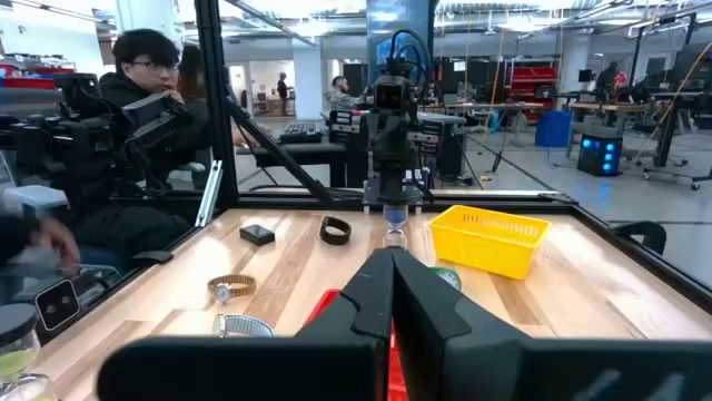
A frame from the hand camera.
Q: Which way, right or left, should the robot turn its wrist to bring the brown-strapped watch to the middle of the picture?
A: left
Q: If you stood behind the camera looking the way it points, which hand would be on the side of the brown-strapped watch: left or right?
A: left
